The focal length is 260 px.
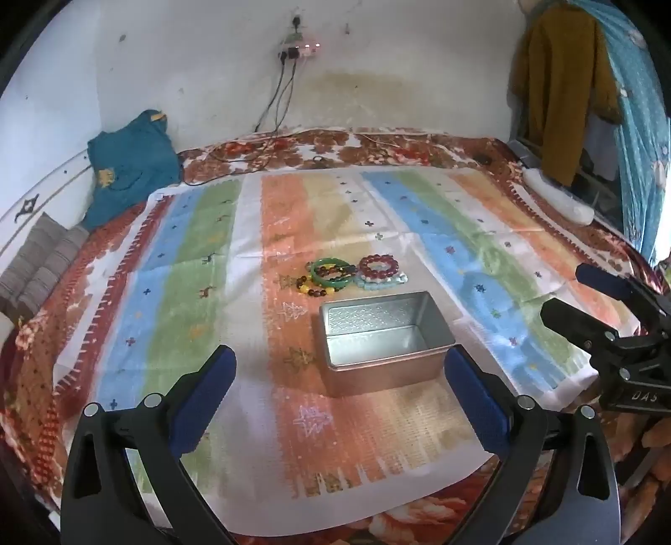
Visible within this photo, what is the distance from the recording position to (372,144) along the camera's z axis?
94.2cm

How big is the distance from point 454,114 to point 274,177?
3.144 feet

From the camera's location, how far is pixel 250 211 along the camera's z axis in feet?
1.90

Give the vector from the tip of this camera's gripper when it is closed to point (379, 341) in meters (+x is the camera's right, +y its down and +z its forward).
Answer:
(0.053, 0.052, 0.201)

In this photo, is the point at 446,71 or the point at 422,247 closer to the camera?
the point at 422,247

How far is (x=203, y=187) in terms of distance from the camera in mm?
696

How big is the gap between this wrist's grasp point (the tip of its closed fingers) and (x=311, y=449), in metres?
0.17

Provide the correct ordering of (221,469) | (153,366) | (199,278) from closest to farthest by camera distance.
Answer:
1. (221,469)
2. (153,366)
3. (199,278)

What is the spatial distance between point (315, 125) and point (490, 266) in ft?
2.99

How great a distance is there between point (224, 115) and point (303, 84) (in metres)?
0.36

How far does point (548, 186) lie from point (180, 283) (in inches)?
50.82

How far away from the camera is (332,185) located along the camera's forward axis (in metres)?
0.71

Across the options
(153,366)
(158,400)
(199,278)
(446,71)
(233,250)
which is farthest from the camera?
(446,71)

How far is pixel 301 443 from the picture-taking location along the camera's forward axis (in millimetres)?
224

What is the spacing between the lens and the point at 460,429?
0.23m

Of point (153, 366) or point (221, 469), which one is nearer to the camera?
point (221, 469)

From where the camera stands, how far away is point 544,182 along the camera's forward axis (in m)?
0.80

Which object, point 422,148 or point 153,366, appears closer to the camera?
point 153,366

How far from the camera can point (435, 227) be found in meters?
0.56

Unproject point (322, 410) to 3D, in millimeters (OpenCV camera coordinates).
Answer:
(-19, 148, 259)

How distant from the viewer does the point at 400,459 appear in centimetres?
20.5

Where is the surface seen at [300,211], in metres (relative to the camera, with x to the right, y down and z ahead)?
(-0.094, -0.154, 0.586)

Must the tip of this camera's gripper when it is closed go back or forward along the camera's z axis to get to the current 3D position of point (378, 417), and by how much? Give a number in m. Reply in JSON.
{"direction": "forward", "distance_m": 0.119}

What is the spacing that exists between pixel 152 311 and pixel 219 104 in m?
0.93

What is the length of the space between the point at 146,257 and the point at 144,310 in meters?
0.17

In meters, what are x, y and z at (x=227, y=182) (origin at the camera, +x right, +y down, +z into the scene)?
(-0.349, -0.290, 0.708)

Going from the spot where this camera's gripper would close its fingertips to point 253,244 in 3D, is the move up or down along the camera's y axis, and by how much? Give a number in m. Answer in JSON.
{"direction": "up", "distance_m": 0.098}
